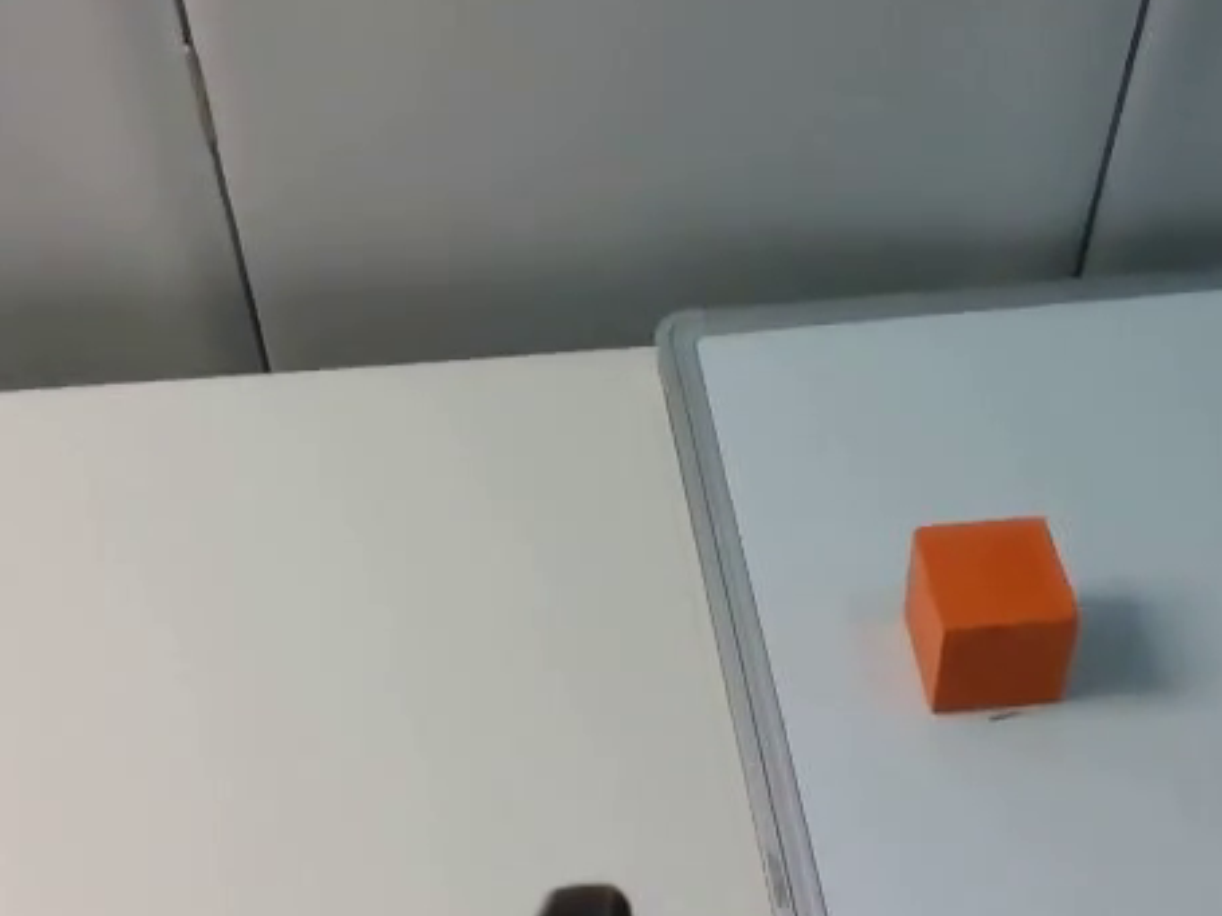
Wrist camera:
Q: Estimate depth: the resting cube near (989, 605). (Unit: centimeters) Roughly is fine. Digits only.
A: 58
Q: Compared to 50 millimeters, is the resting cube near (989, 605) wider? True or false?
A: True.
